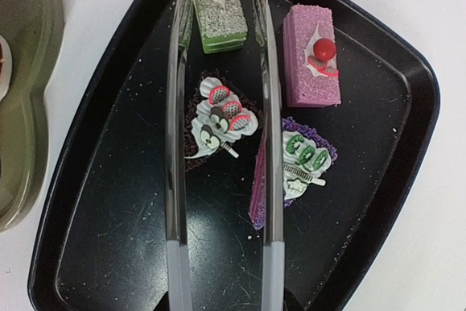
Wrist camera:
> Moving sideways at a steady speed, the black tray at (123, 234) would exit the picture quickest by heading which way, right or left?
Left.
> In image coordinates where y increases downward, which object has the bigger y value: the purple wedge at (296, 162) or the pink block at (311, 55)?
The purple wedge.
> Suppose the purple wedge at (296, 162) gets towed away from the green slice at (220, 13). Which side of the purple wedge at (296, 162) is at the front, left or right?
Right.
> If the gripper pulled the pink block at (311, 55) sideways toward itself, which way would the pink block at (311, 55) slide, right or left, from the camera's view?
Left.
